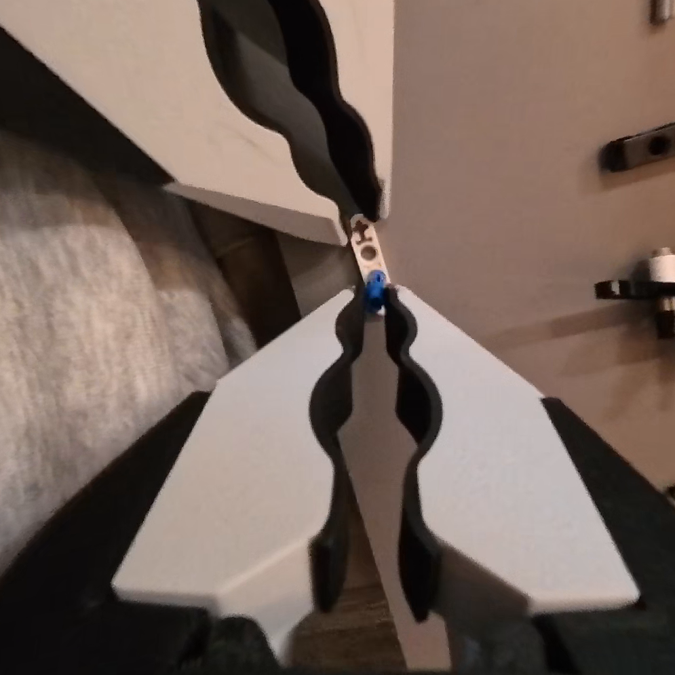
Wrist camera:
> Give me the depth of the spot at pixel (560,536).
Approx. 68 mm.
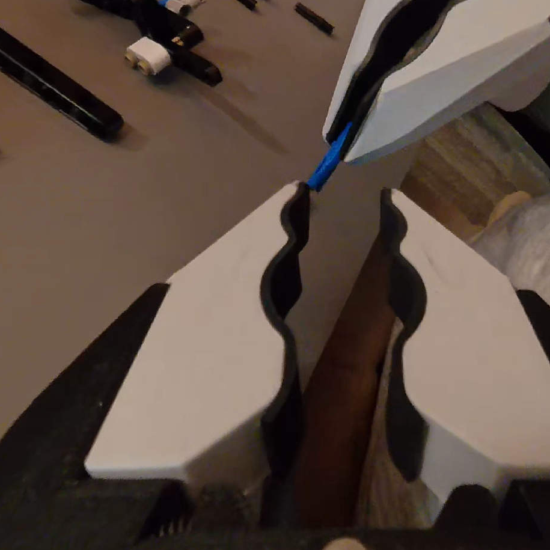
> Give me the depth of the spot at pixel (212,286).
Approx. 98 mm.
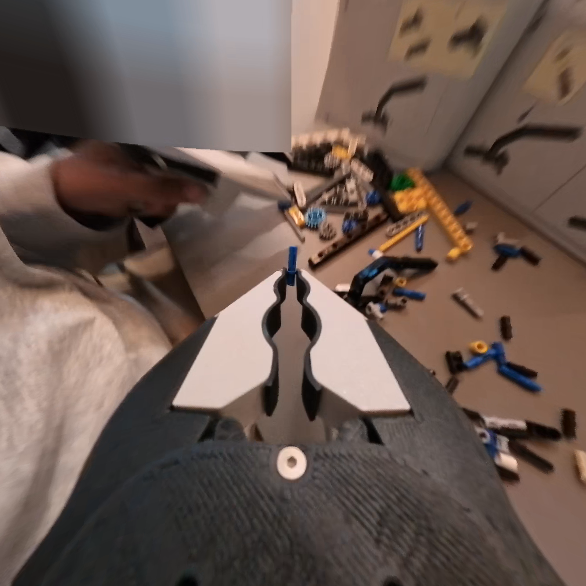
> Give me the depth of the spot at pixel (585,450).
Approx. 148 mm.
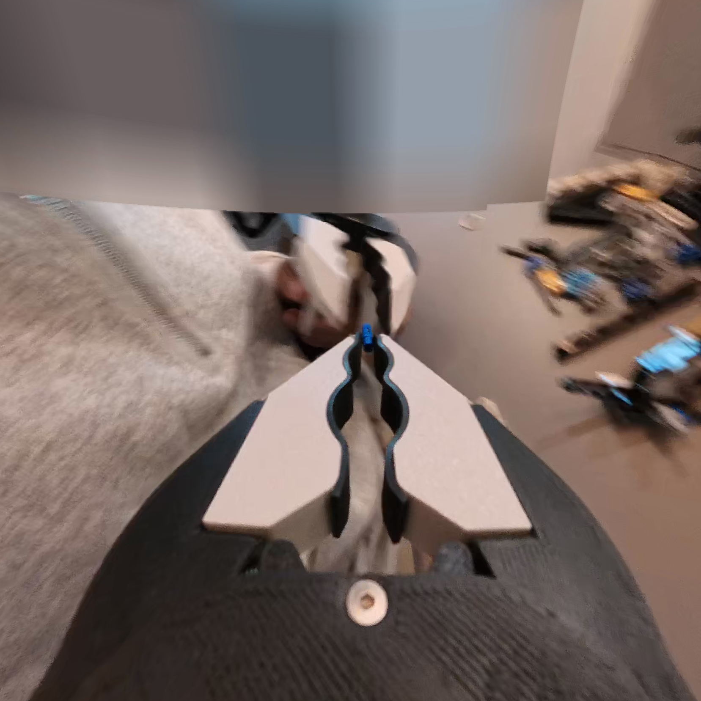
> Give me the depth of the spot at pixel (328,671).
Approx. 42 mm.
